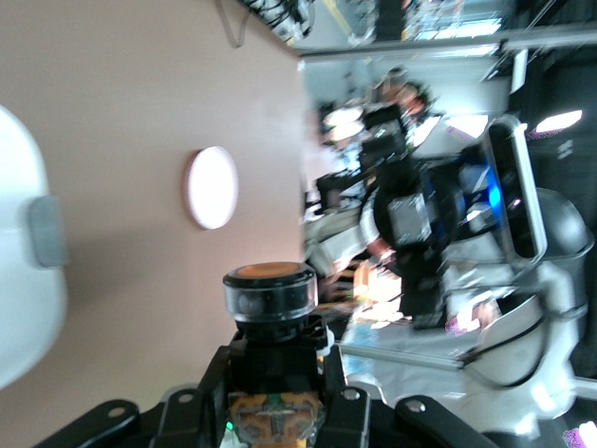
<question>What distance is the switch at pixel (271, 299) from the camera at, in centimeters?</question>
<answer>13.8</answer>
<question>Which object, the spot at (203, 38) or the spot at (570, 230), has more distance to the camera?</question>
<answer>spot at (203, 38)</answer>
<question>What's the spatial distance between the switch at pixel (271, 299) and the spot at (401, 117), in centimeters?</question>
<answer>28.0</answer>
<question>Hey, which is nearer the camera, the spot at (401, 117) or the spot at (93, 391)?</question>
<answer>spot at (401, 117)</answer>
